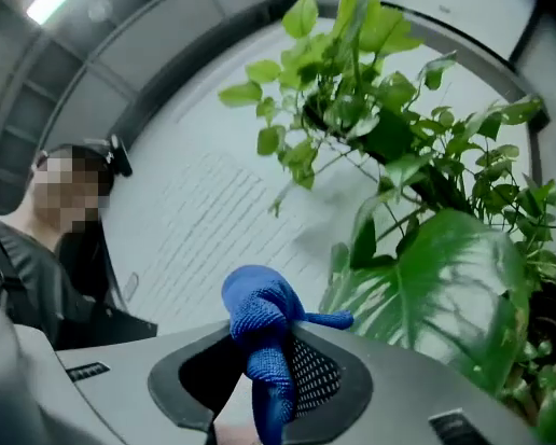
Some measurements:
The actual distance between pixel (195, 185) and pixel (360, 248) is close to 104.8 cm.
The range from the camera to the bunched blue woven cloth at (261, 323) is 7.2 cm.
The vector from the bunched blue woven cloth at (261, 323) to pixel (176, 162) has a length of 142.0 cm.
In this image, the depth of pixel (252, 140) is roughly 96.0 cm.
